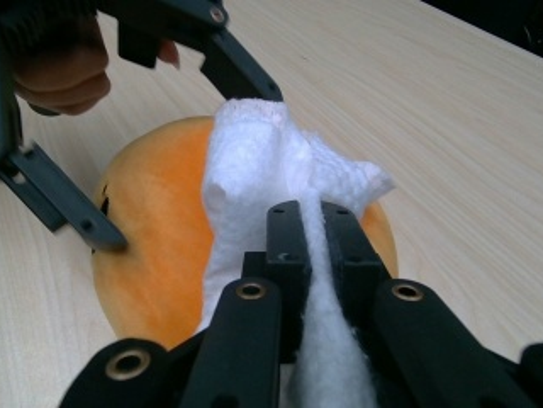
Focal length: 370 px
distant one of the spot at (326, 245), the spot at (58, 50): spot at (58, 50)
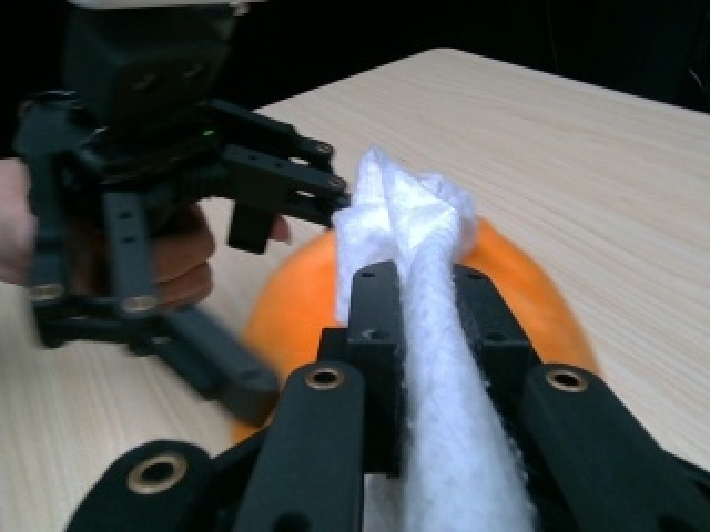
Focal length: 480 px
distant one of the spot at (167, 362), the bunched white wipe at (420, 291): spot at (167, 362)
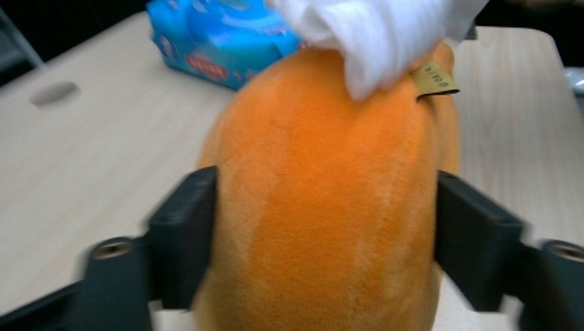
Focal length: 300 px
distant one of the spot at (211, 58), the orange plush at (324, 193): spot at (211, 58)
